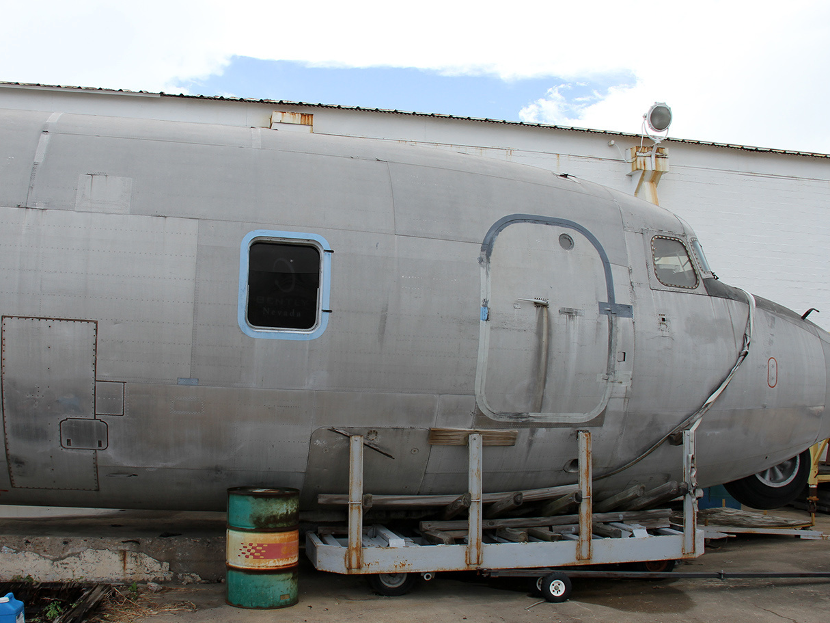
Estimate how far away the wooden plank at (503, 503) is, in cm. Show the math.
Edges: (484, 514), (523, 496)
True size ≈ 40.4 cm
Size in pixels = sqrt((523 - 484)^2 + (514 - 496)^2) = 43 px
Focal length ≈ 670 px
Distance = focal length * true size / size in pixels = 670 * 40.4 / 43 = 629.5 cm
